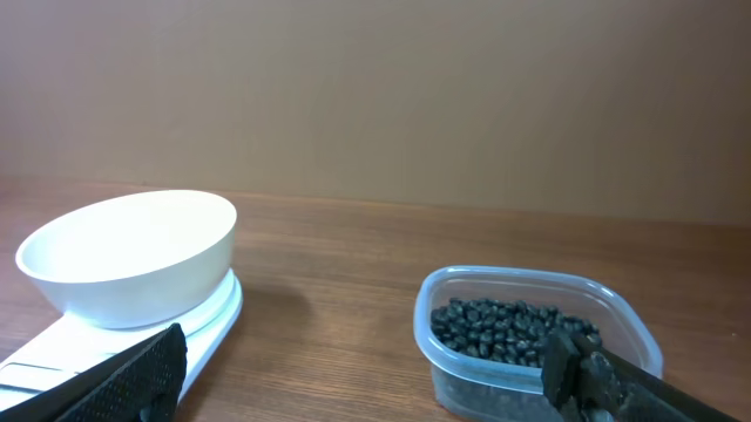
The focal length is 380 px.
The sideways correction needed to align the end effector with the bowl at <123, 261> is 0.257 m to the left.
The approach depth from the fingertips to the scale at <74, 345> is about 0.164 m.
Seen from the wrist camera, the scale is offset from the fingertips by 0.248 m to the left.
In the pointing direction, the distance still to close between the jaws and the bowl at <123, 261> is 0.259 m.
